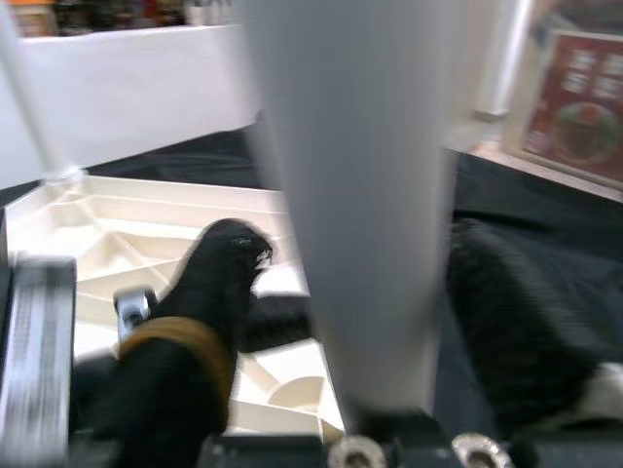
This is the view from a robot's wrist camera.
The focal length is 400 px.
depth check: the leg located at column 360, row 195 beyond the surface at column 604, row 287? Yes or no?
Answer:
No
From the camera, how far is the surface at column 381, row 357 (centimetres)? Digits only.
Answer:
8.4
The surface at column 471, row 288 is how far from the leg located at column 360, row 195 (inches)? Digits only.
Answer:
1.3
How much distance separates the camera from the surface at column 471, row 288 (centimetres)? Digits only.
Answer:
8.0
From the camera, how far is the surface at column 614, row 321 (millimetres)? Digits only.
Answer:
339
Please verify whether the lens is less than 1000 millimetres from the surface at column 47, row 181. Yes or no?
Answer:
Yes
